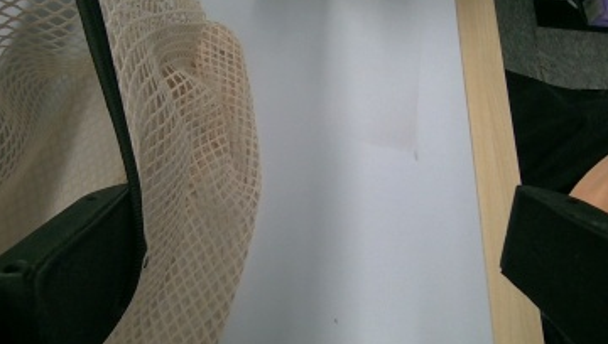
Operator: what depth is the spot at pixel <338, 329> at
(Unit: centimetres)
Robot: Approximately 19.8 centimetres
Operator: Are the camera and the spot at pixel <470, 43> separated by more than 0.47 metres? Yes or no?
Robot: No
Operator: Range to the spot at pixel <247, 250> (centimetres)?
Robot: Approximately 21.1 centimetres
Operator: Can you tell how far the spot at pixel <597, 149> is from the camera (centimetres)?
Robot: Approximately 31.1 centimetres
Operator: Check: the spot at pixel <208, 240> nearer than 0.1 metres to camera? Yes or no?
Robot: No
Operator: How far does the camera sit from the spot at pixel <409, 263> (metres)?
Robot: Approximately 0.212 metres
